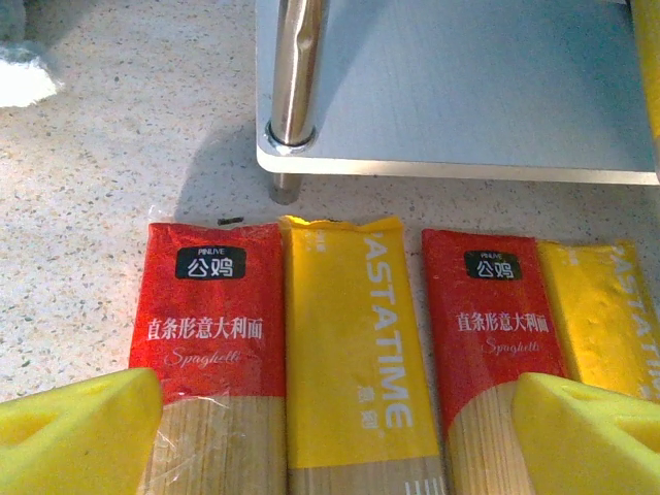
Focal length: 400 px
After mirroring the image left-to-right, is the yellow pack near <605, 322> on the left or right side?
Left
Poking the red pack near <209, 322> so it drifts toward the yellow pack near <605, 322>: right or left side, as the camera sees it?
Left
